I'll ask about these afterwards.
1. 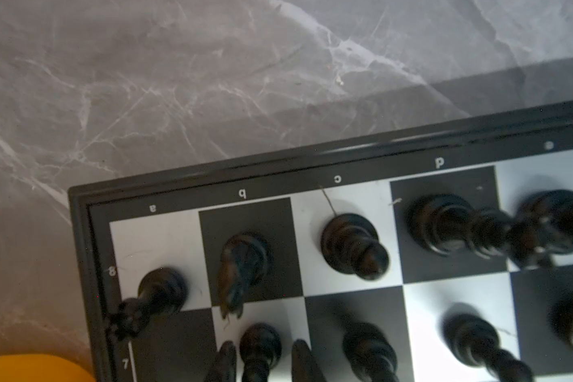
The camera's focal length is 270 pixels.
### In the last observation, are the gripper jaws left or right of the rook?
right

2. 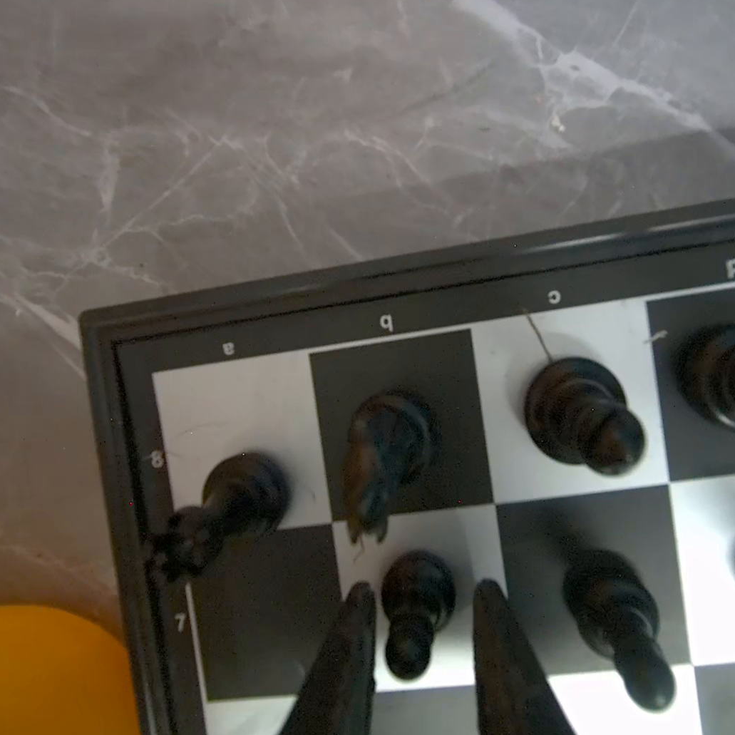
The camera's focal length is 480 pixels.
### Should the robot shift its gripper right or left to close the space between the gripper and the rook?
left

